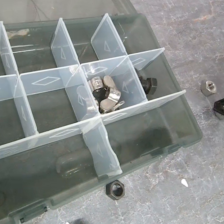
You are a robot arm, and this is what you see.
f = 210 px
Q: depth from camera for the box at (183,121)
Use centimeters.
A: 32.9
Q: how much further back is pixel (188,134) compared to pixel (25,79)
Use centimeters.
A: 11.6
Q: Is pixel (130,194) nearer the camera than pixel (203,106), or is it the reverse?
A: pixel (130,194)
